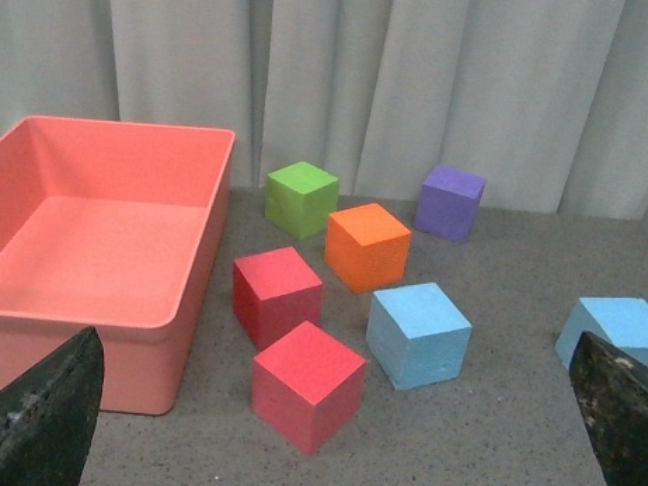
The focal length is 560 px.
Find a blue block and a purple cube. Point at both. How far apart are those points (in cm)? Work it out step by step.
Blue block: pixel (417, 333), depth: about 43.1 cm
Purple cube: pixel (452, 190), depth: about 62.9 cm
Gap across the image: about 15.7 cm
Depth gap = 62.9 - 43.1 = 19.8 cm
Straight-line distance = sqrt(gap across the image^2 + depth gap^2) = sqrt(15.7^2 + 19.8^2) = 25.3 cm
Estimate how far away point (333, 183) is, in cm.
63.1
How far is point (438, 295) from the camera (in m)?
0.474
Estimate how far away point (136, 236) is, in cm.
62.3
